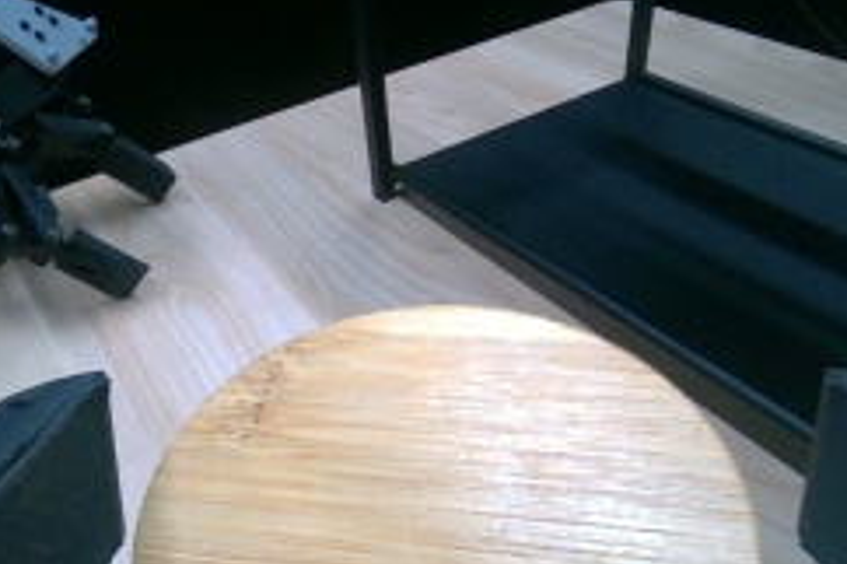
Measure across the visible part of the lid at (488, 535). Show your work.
Physical size: about 6.6 cm
Opposite edges: (138, 535), (754, 535)
Size in pixels = 754 - 138 = 616 px
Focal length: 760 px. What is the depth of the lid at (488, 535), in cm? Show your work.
Depth = focal length * physical size / size in pixels = 760 * 6.6 / 616 = 8.1 cm
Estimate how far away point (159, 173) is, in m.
0.447
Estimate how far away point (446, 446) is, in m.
0.091
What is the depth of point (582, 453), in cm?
8.8
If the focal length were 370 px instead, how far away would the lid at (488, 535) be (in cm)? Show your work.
Depth = focal length * physical size / size in pixels = 370 * 6.6 / 616 = 4.0 cm
